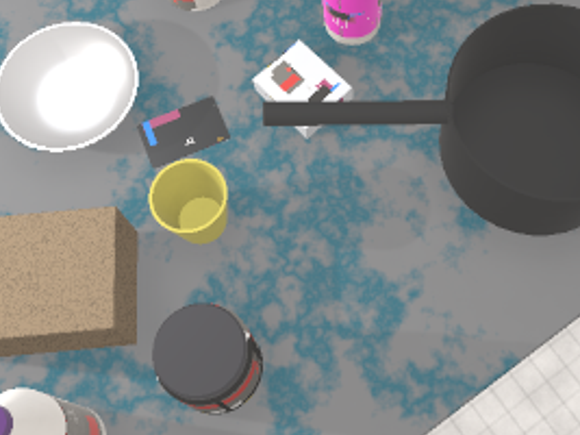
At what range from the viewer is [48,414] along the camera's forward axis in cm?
69.4

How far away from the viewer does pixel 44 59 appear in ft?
3.076

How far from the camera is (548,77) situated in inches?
35.26

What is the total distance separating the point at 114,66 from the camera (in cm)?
93.2

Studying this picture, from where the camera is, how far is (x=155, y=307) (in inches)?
33.85

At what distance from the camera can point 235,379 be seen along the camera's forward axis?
0.732 meters

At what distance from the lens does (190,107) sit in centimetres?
92.1

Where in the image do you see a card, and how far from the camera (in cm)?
(183, 131), 91.3 cm

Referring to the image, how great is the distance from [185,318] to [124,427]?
0.149m

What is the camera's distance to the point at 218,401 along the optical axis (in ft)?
2.435

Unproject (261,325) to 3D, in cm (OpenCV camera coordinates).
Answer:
(-2.6, 10.2, 84.6)

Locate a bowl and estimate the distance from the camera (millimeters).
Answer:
(66, 88), 936 millimeters

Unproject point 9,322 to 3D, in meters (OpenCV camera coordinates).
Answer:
(-0.240, 0.089, 0.780)
